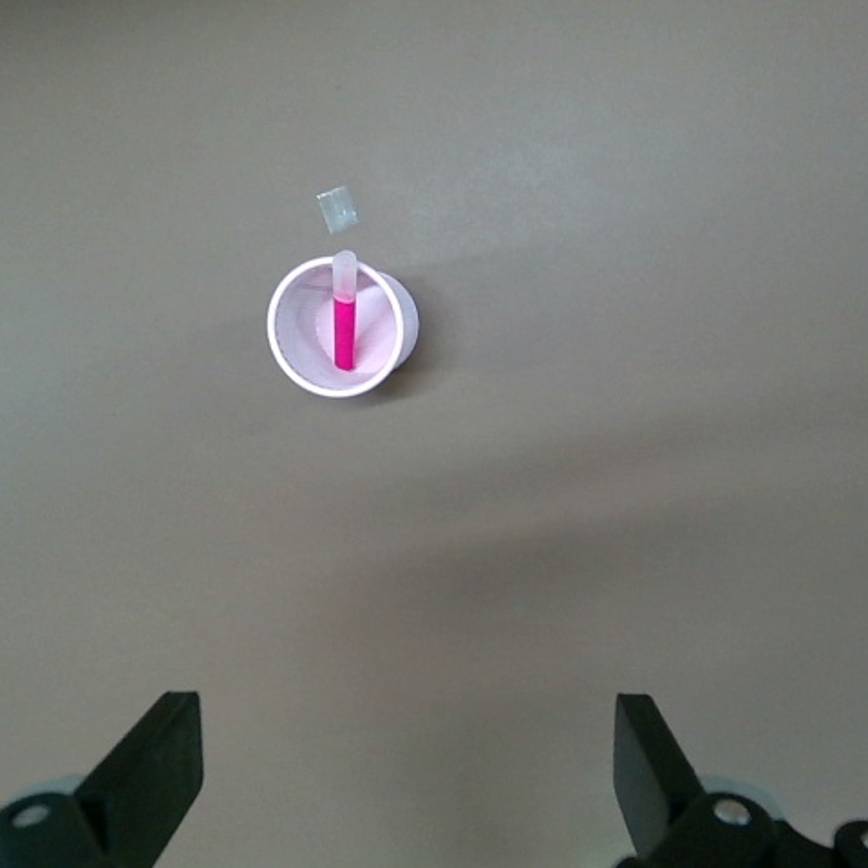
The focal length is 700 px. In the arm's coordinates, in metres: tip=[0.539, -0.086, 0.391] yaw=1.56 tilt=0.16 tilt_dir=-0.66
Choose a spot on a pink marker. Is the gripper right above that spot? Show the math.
Pink marker: at (344, 263)
Spot straight below the gripper: (492, 411)
Error right in the picture ≈ -0.088 m
Error up in the picture ≈ 0.112 m
Picture right, in the arm's axes = (cos(yaw), sin(yaw)) = (cos(1.56), sin(1.56)) = (0.011, 1.000)
Picture up, in the arm's axes = (-sin(yaw), cos(yaw)) = (-1.000, 0.011)
Move = error right * picture right + error up * picture up = -0.088 * (0.011, 1.000) + 0.112 * (-1.000, 0.011) = (-0.113, -0.087) m
Target = tip + move = (0.539, -0.086) + (-0.113, -0.087) = (0.426, -0.173) m
Distance to move = sqrt((-0.113)^2 + (-0.087)^2) = 0.143 m
Lined up (within 0.02 m)? 0.143 >= 0.02, so no
